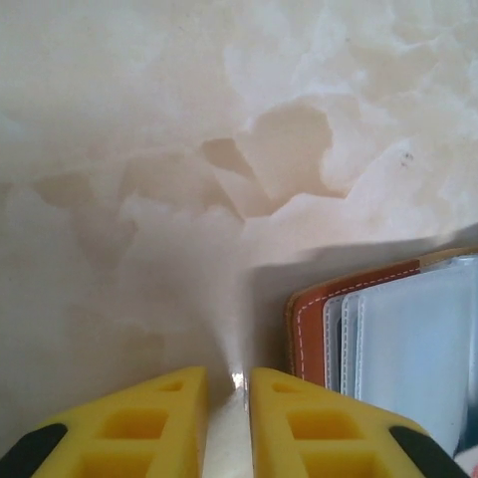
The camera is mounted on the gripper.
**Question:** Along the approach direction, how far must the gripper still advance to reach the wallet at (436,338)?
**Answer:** Approximately 27 millimetres.

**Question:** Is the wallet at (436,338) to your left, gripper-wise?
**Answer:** No.

